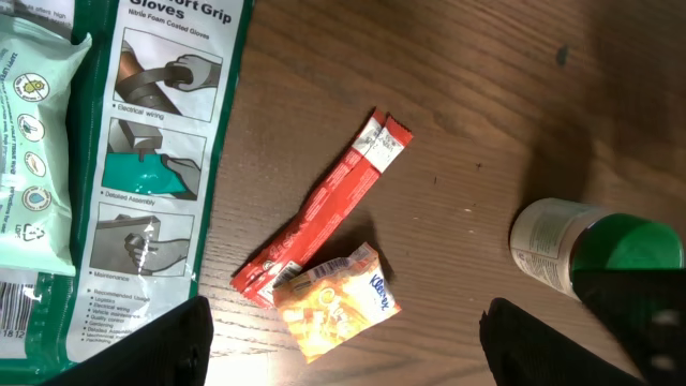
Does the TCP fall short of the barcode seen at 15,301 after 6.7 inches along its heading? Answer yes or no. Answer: no
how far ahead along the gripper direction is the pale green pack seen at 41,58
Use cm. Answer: 9.7 centimeters
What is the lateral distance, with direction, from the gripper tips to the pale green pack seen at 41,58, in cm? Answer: 13.8 centimeters to the left
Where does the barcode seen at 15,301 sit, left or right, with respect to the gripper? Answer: left
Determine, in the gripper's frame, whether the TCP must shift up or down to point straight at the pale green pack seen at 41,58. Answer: up
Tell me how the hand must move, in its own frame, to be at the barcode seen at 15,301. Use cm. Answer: 18.2 centimeters to the left, then 6.5 centimeters down, then 7.4 centimeters forward
